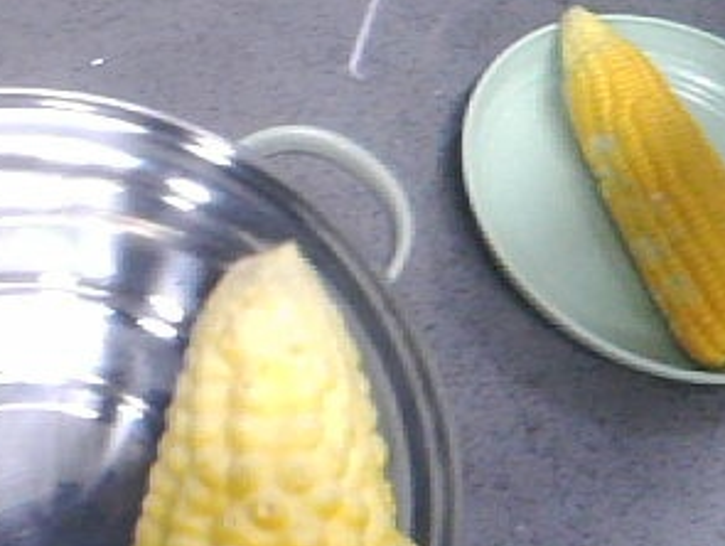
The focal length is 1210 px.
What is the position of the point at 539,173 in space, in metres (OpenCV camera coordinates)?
(0.079, -0.044, 0.552)

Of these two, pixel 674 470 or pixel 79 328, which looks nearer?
pixel 79 328

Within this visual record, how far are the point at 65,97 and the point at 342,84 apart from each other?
0.722 feet

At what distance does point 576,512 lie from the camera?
1.545ft

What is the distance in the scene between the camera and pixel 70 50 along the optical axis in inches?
21.12

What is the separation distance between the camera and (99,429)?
1.363 ft

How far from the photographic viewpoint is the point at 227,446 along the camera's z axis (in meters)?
0.118

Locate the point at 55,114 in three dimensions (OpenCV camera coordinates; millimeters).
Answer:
(-89, -46, 350)

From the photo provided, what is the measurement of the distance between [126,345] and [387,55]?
225mm

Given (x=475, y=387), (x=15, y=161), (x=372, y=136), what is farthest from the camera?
(x=372, y=136)

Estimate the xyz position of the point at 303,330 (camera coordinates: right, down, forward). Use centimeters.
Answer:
(-0.6, 0.6, 12.2)

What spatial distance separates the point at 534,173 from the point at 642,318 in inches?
3.17

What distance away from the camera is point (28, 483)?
0.404m

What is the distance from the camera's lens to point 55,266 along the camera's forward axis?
38.5cm

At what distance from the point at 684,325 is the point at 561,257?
0.191 ft

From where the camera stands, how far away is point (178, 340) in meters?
0.409

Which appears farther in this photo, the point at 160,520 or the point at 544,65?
the point at 544,65

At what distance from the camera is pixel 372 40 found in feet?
1.887

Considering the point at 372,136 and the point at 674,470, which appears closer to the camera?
the point at 674,470

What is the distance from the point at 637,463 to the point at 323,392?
392mm

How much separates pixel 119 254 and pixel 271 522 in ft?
0.932

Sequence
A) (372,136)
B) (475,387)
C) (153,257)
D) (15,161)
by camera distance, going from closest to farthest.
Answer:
(15,161)
(153,257)
(475,387)
(372,136)

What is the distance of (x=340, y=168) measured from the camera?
529 millimetres
